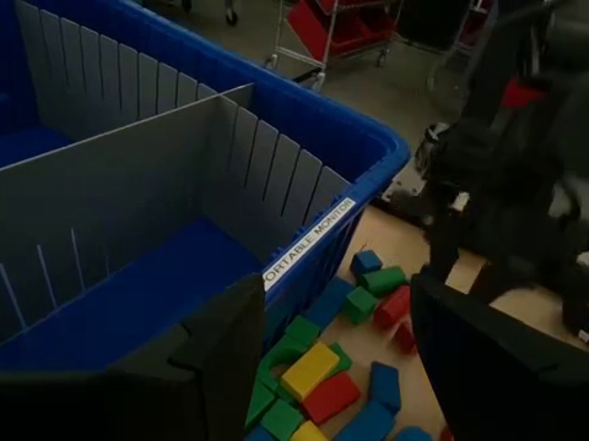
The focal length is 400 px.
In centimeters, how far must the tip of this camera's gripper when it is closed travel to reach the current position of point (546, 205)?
26.9

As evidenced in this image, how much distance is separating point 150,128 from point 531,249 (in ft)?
1.160

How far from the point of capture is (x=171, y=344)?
0.218 ft

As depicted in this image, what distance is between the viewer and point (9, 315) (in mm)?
368

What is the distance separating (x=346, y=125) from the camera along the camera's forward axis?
0.460 metres

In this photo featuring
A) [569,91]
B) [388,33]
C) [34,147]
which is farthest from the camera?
[388,33]

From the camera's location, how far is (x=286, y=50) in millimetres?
3261

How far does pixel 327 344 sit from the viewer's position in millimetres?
456

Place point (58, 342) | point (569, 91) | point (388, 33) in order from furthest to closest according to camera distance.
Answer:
point (388, 33) → point (58, 342) → point (569, 91)

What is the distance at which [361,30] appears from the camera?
10.575ft

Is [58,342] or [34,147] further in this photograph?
[34,147]

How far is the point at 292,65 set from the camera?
10.946ft

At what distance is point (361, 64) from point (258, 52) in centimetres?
103.2

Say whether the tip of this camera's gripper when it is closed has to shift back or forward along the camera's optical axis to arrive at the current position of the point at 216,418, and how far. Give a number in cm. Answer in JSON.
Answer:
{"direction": "back", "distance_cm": 4.3}

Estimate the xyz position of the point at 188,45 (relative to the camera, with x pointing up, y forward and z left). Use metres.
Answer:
(0.236, 0.540, 0.143)

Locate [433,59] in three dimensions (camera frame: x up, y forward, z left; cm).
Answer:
(177.4, 432.2, -153.1)

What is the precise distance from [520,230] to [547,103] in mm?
98

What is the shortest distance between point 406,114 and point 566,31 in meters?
2.872

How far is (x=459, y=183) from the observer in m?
0.607

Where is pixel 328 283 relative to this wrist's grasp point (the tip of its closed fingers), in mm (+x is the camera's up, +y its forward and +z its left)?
(-61, 397, -30)

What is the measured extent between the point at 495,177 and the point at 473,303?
29.0 cm

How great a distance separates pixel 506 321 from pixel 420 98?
361.4cm

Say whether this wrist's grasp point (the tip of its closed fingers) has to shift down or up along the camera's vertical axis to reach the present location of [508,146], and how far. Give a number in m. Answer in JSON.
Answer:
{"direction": "up", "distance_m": 0.084}

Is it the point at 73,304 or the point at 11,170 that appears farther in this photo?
the point at 73,304

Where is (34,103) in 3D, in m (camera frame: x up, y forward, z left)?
(0.182, 0.622, 0.402)

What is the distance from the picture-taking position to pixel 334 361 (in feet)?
1.339

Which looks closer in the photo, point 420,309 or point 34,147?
point 420,309
